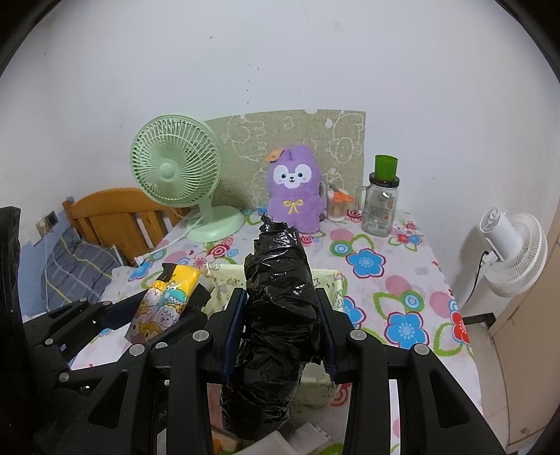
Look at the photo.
Prompt: Tell me: the spot at pixel 391,309 or the spot at pixel 274,137, which is nearer the camera?
Response: spot at pixel 391,309

Prompt: Tell me: the spot at pixel 279,311 or the spot at pixel 191,163, which is nearer the camera?
Response: spot at pixel 279,311

Prompt: Tell me: the spot at pixel 173,179 or the spot at pixel 413,290, which is nearer the camera?
Response: spot at pixel 413,290

Prompt: Is the camera more than 24cm away from the spot at pixel 420,279? Answer yes or no.
Response: Yes.

Prompt: If I drew a straight line from the spot at pixel 173,179 to the spot at pixel 413,290, how long would it be? Give it in cm. Roughly is fine.
Response: 51

